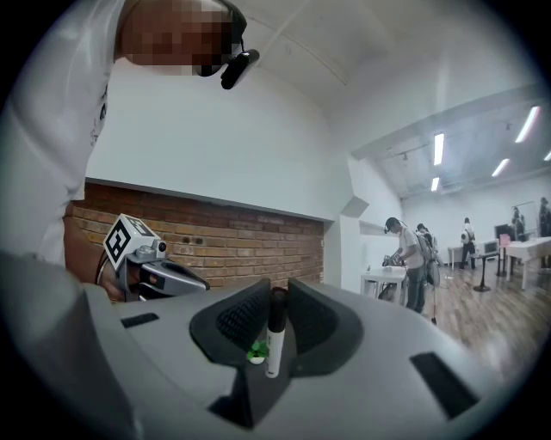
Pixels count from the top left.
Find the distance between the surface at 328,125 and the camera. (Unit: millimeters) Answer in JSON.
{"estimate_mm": 1435}
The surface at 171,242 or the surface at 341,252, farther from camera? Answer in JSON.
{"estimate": "surface at 341,252"}
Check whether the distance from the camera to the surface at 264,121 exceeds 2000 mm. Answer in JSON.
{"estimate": false}
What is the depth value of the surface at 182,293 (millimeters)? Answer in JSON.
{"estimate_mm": 141}
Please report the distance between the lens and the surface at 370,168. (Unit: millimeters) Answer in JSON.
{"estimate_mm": 2188}
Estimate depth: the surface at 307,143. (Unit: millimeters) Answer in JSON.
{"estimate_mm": 1129}
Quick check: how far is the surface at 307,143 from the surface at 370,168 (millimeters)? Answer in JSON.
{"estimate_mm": 1924}
